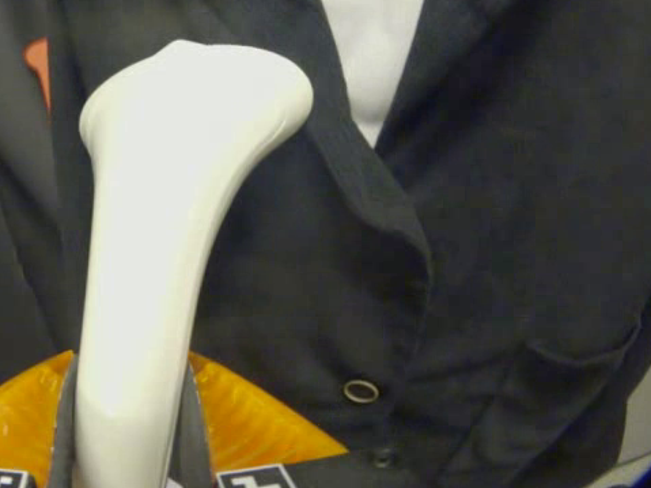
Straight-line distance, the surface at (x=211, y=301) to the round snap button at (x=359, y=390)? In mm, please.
112 mm
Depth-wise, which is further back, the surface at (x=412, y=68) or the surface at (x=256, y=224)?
the surface at (x=256, y=224)
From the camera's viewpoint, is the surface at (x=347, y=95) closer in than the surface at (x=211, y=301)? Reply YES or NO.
YES
